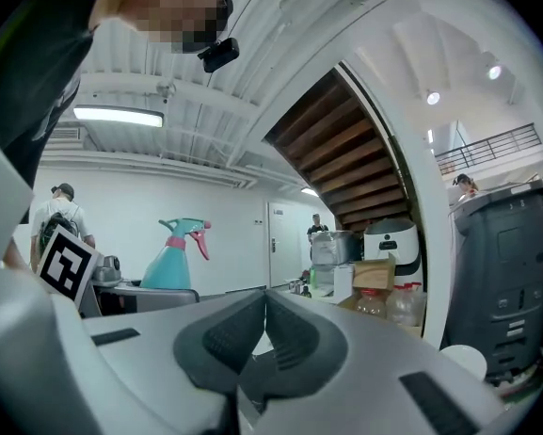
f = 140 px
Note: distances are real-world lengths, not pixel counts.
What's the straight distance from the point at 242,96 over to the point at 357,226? 286.0 cm
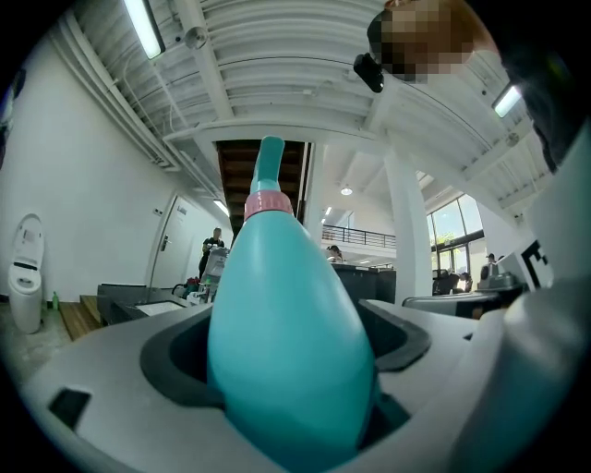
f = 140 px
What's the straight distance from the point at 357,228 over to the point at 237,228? 604.5 cm
